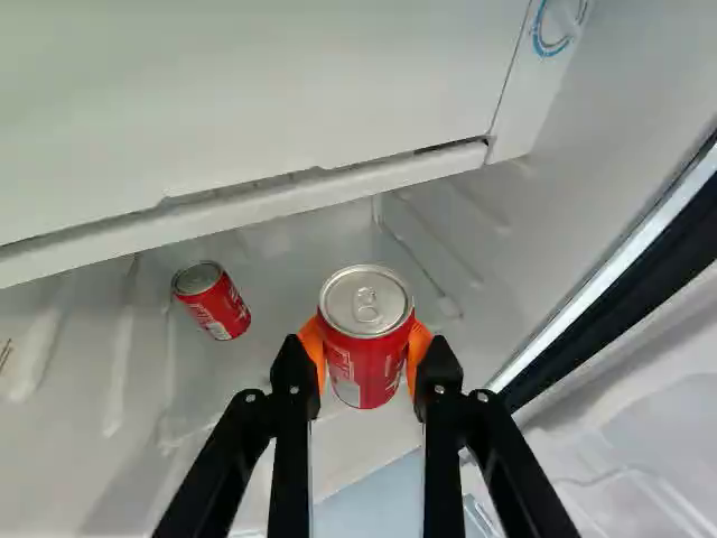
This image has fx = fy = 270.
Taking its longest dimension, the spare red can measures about 10.5 cm.
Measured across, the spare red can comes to 6.1 cm.
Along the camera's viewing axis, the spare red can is 30.9 cm out.
